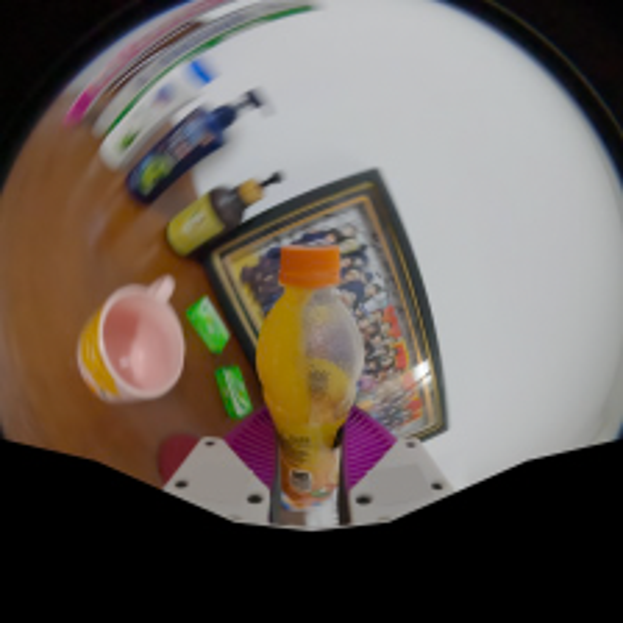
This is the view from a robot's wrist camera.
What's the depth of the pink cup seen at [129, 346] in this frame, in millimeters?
around 212 mm
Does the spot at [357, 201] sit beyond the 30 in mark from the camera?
nope
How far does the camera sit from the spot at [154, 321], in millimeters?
around 207 mm
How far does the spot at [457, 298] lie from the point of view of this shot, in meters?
around 0.456 m
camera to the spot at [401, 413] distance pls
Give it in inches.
around 19.9 in
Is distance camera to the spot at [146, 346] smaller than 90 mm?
nope
